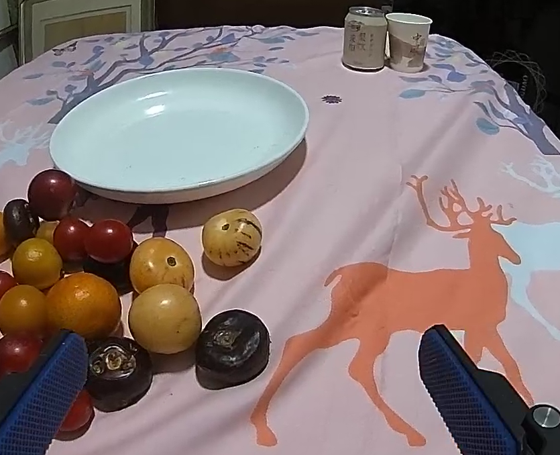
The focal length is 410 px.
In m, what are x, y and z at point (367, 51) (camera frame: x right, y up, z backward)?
(0.134, 0.260, -0.567)

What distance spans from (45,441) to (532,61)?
66.25 inches

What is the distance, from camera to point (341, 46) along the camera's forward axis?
26.29 inches

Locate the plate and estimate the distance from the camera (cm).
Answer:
(180,132), 41.8 cm

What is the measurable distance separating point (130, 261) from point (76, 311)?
0.181ft

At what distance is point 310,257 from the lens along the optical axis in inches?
11.28

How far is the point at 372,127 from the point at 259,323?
29.3cm

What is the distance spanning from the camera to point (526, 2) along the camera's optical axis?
1125 mm

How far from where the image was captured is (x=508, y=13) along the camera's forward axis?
1.163 metres

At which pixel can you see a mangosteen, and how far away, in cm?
(233, 348), 21.3 cm

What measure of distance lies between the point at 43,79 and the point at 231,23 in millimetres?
982

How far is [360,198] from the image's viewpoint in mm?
339

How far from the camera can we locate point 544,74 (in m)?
1.267

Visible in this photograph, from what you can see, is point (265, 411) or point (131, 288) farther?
point (131, 288)

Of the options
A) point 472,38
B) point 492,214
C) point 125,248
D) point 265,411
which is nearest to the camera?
point 265,411

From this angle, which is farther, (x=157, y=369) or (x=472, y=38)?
(x=472, y=38)

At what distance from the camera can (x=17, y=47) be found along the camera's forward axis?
1.458m

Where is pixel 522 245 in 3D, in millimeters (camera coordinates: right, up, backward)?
(197, -16, -294)

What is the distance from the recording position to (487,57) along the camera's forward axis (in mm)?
1271
